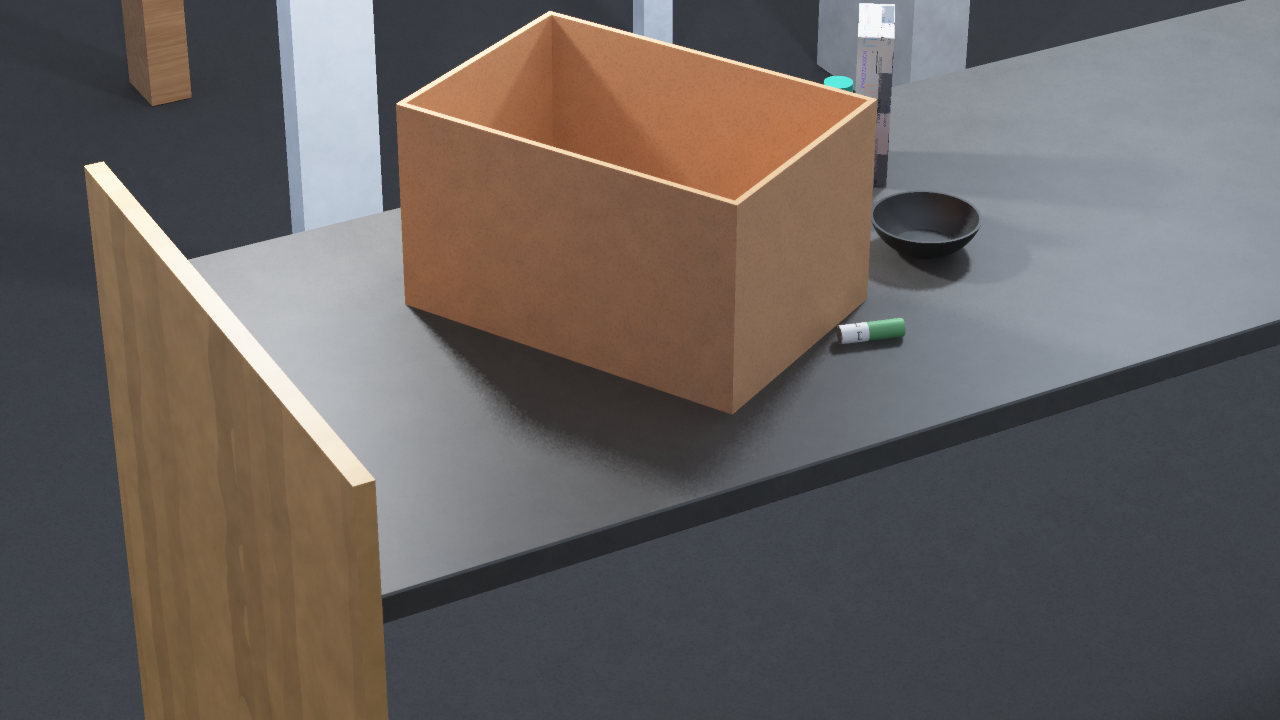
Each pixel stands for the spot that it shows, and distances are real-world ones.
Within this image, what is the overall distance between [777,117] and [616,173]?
25.8cm

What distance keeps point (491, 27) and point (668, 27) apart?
1.283ft

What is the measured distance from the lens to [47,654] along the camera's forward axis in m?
3.78

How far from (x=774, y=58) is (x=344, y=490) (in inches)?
126.16

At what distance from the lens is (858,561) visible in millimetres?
3968

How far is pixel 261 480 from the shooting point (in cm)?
251.8

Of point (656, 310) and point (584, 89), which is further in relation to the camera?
point (584, 89)

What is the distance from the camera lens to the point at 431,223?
8.970 ft

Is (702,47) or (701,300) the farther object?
(702,47)

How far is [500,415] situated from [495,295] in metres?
0.15

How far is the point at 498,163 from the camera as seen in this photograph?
104.37 inches

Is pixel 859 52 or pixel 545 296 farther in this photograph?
pixel 859 52

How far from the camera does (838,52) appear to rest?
17.371ft

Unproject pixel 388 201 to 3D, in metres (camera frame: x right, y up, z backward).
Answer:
(-0.437, 0.275, -4.898)

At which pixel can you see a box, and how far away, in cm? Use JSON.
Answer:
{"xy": [877, 74], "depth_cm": 295.6}

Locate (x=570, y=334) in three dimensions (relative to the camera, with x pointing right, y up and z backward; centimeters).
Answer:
(-6.6, 2.4, -269.7)

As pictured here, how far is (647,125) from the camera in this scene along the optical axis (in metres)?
2.87

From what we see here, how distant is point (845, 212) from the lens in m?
2.71
